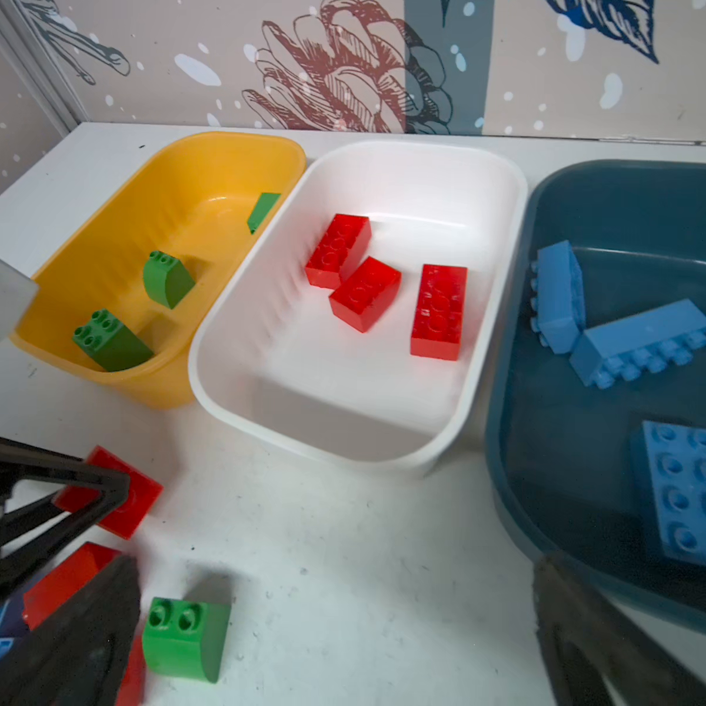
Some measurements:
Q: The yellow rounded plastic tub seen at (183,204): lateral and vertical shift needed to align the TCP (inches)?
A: Left: 6.0in; up: 1.0in
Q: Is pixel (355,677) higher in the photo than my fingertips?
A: No
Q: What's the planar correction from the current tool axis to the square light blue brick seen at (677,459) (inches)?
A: Right: 6.7in; down: 1.9in
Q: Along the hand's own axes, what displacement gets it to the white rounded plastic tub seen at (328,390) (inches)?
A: Left: 0.1in; down: 2.5in; forward: 6.8in
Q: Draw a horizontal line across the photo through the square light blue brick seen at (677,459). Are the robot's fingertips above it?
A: No
